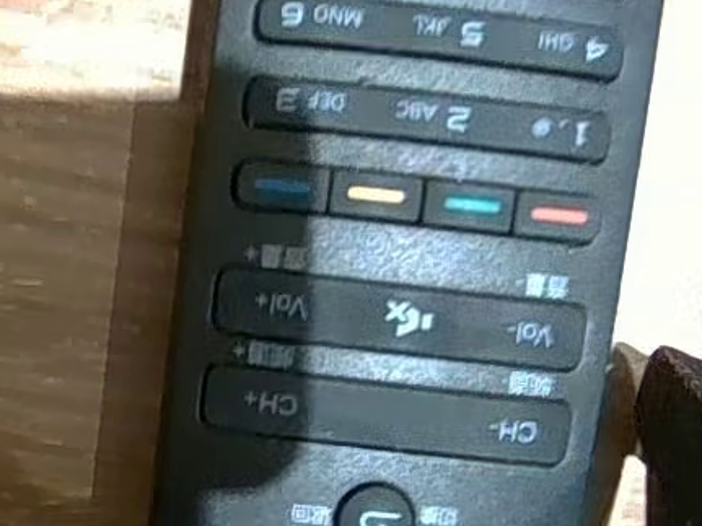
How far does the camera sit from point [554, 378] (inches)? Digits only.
4.5
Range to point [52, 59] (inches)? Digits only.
5.1
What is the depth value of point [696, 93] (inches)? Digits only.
5.4
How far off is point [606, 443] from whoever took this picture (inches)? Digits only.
5.3
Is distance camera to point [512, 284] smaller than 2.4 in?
No
